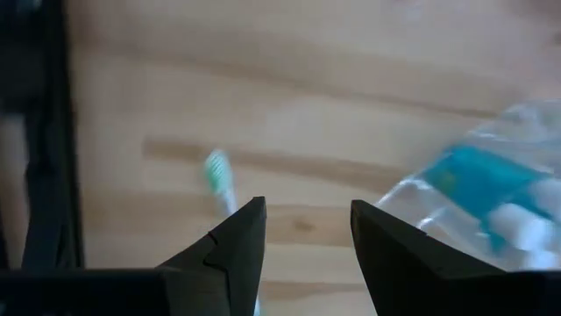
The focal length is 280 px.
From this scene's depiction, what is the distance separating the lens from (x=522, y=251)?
0.593ft

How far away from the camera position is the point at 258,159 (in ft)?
0.751

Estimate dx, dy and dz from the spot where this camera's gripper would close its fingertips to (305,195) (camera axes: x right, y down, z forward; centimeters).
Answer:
(1.0, 1.1, 13.8)

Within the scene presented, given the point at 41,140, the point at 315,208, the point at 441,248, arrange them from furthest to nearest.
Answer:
the point at 315,208 > the point at 41,140 > the point at 441,248

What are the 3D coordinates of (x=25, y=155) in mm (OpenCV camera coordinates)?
(-174, -4, 190)

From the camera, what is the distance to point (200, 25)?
0.188 metres

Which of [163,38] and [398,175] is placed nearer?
[163,38]

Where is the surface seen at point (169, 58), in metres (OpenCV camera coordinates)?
(-0.077, -0.070, 0.192)

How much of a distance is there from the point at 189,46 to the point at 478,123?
0.246m

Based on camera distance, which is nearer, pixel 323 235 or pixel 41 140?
pixel 41 140

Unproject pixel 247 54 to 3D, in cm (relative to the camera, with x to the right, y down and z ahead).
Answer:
(-2.5, -7.4, 19.9)

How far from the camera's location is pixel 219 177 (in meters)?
0.229

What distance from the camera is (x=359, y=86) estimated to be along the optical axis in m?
0.219

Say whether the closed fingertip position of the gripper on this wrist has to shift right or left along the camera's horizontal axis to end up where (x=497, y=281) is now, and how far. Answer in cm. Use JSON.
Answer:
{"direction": "right", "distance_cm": 2.2}

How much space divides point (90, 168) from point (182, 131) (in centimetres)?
7.5

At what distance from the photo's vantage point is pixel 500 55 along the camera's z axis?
22.8cm

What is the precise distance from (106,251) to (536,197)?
329 millimetres

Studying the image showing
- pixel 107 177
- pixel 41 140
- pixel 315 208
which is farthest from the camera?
pixel 315 208

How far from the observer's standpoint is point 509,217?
7.41 inches

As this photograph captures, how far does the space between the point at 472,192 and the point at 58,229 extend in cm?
31.2

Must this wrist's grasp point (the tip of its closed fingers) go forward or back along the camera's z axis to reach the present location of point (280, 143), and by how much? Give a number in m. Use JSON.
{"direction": "forward", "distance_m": 0.117}

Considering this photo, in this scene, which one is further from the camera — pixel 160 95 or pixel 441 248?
pixel 160 95

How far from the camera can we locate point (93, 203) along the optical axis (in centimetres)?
22.1

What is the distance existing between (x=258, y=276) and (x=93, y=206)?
0.634 ft

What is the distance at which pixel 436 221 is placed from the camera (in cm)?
28.1

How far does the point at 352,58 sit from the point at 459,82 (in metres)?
0.096

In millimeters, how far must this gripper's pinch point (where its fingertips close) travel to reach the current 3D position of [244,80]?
129
